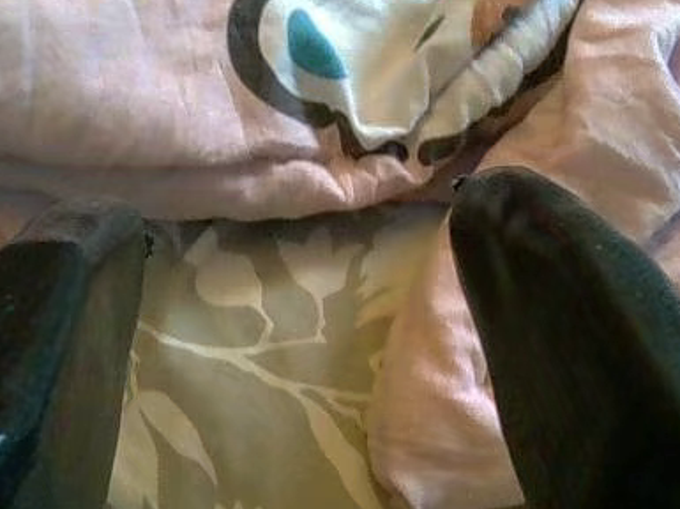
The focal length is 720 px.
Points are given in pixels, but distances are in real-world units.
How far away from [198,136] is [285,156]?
0.031 meters

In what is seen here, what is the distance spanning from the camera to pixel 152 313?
0.883 feet

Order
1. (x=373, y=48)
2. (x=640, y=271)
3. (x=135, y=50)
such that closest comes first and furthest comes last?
(x=640, y=271) < (x=135, y=50) < (x=373, y=48)

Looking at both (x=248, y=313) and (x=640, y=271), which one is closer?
(x=640, y=271)

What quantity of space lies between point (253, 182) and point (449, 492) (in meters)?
0.121

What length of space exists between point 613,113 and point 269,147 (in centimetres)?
11.2

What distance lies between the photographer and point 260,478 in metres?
0.251

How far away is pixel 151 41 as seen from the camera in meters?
0.229

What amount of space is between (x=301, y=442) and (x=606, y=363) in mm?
196

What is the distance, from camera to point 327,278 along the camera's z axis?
10.60 inches

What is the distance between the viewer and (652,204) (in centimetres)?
23.7

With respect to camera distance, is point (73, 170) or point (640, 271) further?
point (73, 170)

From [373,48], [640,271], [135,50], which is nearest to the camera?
[640,271]

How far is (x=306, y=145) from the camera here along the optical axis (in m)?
0.249

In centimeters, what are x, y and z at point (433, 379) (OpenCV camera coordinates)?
(2.9, 3.9, 22.6)

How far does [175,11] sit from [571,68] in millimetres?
133

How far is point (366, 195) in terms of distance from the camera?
261 mm

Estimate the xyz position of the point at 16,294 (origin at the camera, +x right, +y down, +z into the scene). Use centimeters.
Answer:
(-3.0, 0.4, 6.3)

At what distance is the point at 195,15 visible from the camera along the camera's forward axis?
0.238 meters

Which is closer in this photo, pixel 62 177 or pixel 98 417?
pixel 98 417

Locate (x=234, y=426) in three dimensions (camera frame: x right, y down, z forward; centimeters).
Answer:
(-3.9, 6.3, 25.5)

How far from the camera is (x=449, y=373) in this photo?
225 millimetres

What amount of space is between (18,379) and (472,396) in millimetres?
182
